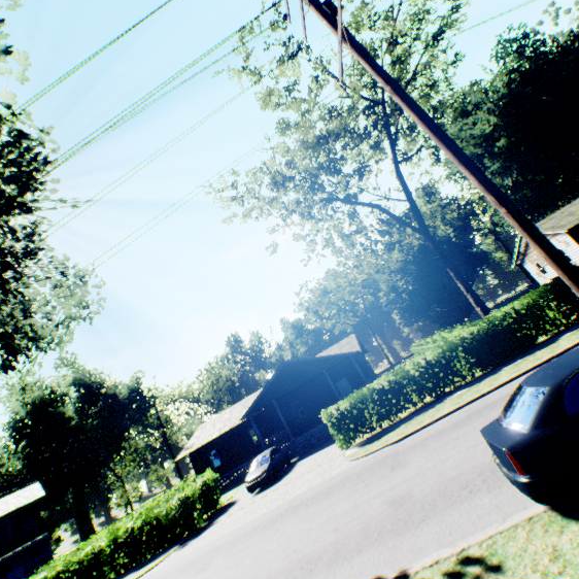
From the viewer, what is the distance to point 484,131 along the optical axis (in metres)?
51.9

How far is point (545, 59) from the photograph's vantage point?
46.7m

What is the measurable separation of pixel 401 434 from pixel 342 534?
6.67 meters

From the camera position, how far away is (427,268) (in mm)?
54598

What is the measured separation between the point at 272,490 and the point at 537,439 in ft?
55.2

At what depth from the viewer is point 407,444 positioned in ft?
42.4

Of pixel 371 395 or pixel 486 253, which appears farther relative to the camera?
pixel 486 253

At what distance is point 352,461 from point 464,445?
649 centimetres

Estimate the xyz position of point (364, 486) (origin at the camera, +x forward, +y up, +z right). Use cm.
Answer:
(1105, -637, 241)

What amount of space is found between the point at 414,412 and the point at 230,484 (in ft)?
77.4

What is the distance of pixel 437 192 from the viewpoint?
7102 centimetres

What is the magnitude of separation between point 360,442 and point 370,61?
16.7 metres

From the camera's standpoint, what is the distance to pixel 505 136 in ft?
159

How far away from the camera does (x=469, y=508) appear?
21.8ft

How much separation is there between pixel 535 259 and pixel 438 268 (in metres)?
18.5

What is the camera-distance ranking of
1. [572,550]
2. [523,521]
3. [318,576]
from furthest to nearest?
1. [318,576]
2. [523,521]
3. [572,550]

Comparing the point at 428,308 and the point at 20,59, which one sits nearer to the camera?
the point at 20,59

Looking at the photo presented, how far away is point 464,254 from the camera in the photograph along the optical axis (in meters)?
55.7

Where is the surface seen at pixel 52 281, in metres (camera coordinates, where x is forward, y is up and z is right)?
(11.98, 0.31, -8.77)

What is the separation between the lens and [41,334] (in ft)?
56.9

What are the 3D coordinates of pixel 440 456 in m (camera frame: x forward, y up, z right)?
(9.89, -4.82, 4.37)

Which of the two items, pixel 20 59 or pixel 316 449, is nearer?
pixel 20 59

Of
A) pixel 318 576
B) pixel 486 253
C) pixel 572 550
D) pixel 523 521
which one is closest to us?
pixel 572 550
